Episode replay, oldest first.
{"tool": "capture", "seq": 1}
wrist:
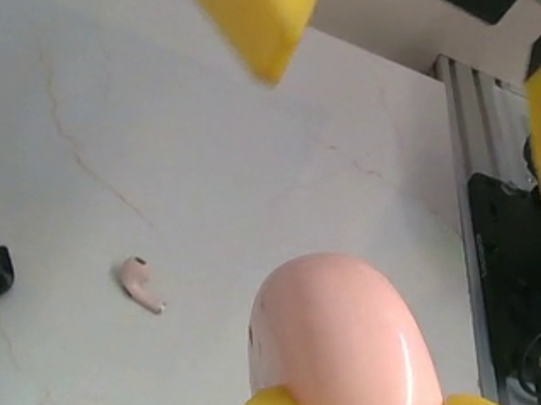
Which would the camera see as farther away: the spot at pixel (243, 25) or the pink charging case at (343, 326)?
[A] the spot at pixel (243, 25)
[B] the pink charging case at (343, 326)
[A]
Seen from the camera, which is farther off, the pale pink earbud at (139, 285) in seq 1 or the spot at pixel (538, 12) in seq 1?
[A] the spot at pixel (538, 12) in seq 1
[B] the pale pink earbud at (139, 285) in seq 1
[A]
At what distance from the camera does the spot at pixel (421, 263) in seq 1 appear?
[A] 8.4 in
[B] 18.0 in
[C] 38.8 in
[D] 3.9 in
[B]
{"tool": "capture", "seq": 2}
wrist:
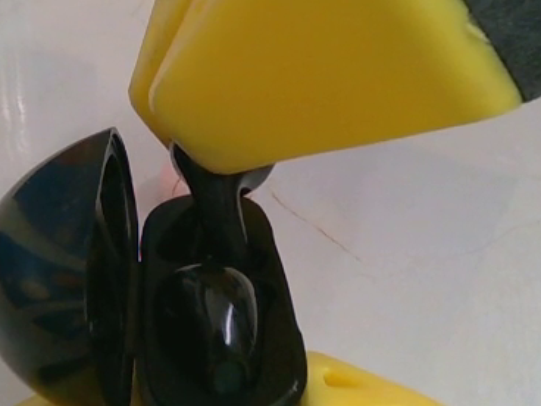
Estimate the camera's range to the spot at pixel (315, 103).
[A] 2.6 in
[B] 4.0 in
[A]
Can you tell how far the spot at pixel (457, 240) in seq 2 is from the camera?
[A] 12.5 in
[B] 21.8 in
[A]
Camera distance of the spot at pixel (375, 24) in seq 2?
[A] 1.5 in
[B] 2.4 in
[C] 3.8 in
[B]
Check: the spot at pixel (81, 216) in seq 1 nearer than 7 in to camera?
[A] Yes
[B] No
[B]
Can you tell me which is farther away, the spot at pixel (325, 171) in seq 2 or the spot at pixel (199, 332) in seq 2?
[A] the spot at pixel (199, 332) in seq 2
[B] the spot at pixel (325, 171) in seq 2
[B]
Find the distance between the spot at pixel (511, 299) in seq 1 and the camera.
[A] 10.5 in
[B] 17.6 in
[B]
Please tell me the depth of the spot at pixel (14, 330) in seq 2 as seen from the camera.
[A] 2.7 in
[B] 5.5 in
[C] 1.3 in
[A]
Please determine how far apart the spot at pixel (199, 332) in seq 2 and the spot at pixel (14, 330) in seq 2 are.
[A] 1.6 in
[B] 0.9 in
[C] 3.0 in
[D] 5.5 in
[B]
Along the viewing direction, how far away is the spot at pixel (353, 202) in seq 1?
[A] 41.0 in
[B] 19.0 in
[B]
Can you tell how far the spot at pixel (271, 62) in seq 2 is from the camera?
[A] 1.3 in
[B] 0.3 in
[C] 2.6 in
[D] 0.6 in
[C]
